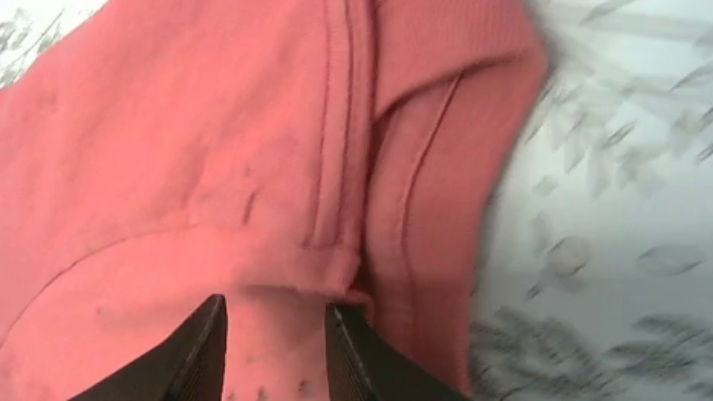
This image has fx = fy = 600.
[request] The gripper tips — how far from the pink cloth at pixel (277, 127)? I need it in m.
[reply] 0.045
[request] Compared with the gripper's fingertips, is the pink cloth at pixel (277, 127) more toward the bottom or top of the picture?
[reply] top
